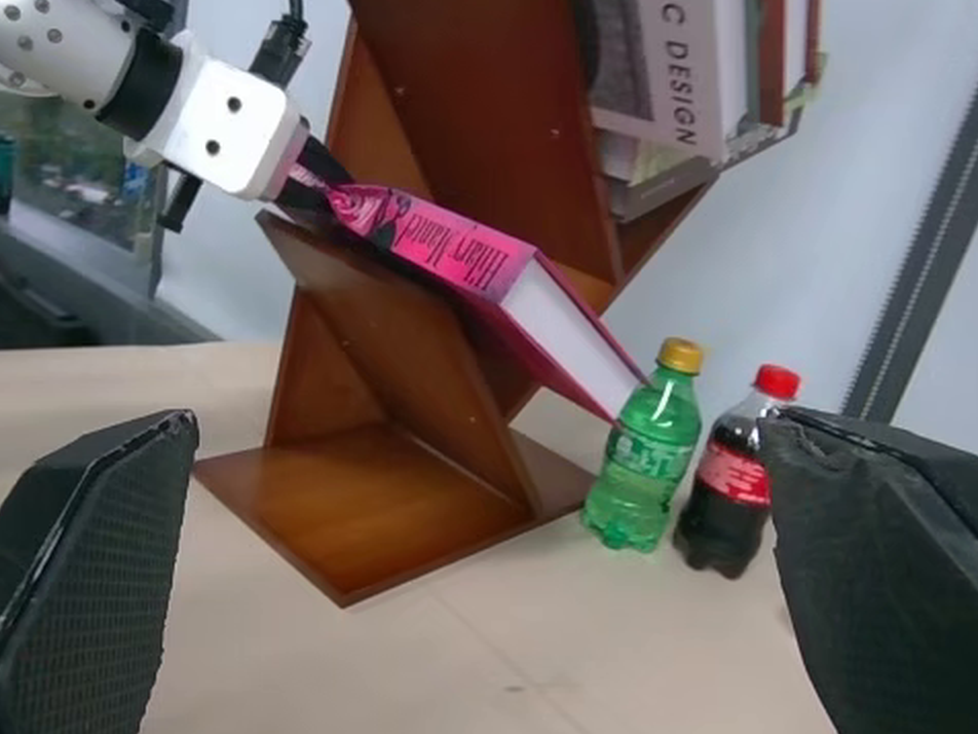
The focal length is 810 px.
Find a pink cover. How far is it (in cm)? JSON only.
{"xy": [459, 249], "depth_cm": 39.8}
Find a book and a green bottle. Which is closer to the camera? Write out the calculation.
Book: at (514, 288), depth ≈ 37.5 cm
Green bottle: at (654, 438), depth ≈ 56.2 cm
Depths: 37.5 < 56.2
Closer to the camera: book
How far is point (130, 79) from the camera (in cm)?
37.8
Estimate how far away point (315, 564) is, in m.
0.486
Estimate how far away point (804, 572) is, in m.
0.089
